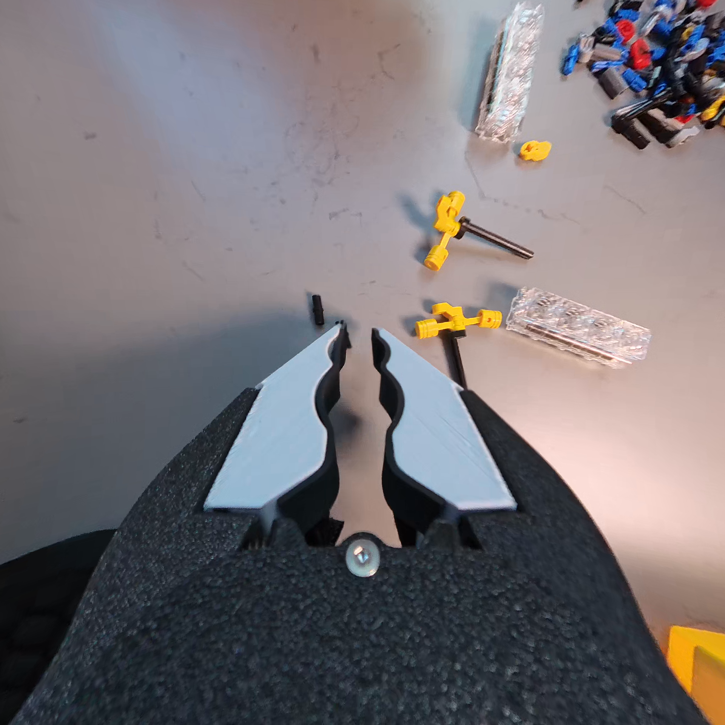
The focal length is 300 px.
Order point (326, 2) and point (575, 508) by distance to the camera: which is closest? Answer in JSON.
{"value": "point (575, 508)"}
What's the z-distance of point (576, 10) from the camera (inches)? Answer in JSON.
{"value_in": 7.5}
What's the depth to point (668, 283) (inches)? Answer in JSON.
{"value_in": 7.0}
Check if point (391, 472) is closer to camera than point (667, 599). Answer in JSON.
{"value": true}
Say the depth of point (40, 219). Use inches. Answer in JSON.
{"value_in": 6.4}
